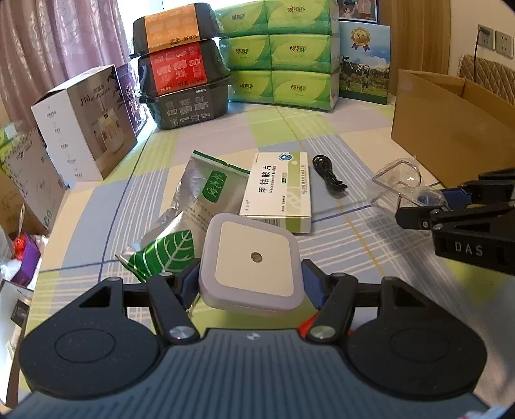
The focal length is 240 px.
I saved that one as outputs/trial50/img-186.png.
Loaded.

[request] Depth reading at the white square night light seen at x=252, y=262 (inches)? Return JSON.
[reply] {"result_in": 5.5}
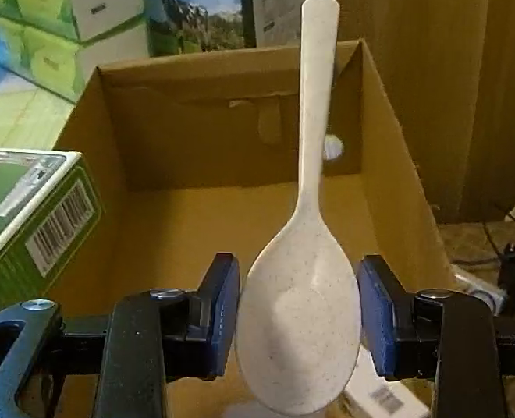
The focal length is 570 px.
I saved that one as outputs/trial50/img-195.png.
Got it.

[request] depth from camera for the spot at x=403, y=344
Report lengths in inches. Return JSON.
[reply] {"result_in": 3.9}
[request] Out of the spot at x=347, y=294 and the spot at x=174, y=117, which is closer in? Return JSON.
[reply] {"result": "spot at x=347, y=294"}
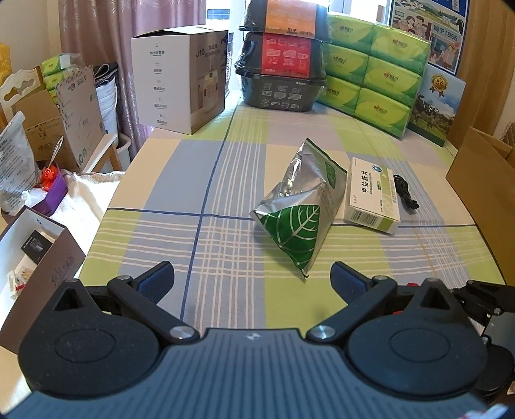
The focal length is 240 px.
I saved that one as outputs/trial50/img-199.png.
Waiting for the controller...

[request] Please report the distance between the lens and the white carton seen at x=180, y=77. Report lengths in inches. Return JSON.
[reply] {"result_in": 13.3}
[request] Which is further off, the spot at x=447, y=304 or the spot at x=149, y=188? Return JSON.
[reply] {"result": "spot at x=149, y=188"}
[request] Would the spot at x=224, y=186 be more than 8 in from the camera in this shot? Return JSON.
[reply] {"result": true}
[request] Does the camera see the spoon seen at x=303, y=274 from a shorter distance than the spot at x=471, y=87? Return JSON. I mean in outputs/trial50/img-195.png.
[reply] {"result": true}
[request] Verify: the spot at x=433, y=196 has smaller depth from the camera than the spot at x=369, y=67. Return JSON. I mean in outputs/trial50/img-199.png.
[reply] {"result": true}
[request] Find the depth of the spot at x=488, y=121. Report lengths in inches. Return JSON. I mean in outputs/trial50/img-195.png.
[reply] {"result_in": 35.6}
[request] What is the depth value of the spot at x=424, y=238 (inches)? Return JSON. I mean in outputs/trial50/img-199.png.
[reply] {"result_in": 10.7}
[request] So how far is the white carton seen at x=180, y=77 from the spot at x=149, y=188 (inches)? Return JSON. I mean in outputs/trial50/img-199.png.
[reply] {"result_in": 7.4}
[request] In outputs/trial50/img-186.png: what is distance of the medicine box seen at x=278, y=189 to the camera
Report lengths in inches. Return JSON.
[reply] {"result_in": 10.4}
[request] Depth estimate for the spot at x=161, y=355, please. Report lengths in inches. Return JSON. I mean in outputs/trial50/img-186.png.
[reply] {"result_in": 1.9}
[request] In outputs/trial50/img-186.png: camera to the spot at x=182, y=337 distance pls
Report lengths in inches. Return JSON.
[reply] {"result_in": 2.3}
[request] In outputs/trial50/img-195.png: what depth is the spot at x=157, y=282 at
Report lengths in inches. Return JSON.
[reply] {"result_in": 17.4}
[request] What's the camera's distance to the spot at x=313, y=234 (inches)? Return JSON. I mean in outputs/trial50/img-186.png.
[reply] {"result_in": 9.7}
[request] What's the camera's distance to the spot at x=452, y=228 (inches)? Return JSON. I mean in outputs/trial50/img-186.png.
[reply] {"result_in": 4.2}
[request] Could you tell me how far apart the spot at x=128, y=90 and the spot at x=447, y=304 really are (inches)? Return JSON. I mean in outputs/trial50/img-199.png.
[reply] {"result_in": 62.8}
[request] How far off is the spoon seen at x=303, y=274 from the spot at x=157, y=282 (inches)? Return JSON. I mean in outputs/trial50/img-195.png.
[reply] {"result_in": 12.3}
